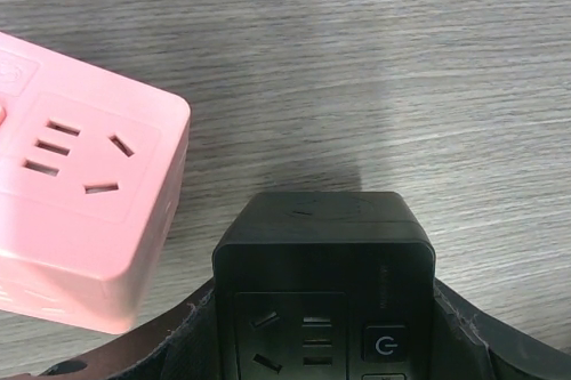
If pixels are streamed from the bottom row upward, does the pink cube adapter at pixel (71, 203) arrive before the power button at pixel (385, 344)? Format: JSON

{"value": "no"}

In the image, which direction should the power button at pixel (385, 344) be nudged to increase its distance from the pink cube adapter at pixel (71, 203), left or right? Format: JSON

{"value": "right"}

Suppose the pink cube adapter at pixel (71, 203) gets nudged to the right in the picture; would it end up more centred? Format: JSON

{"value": "yes"}

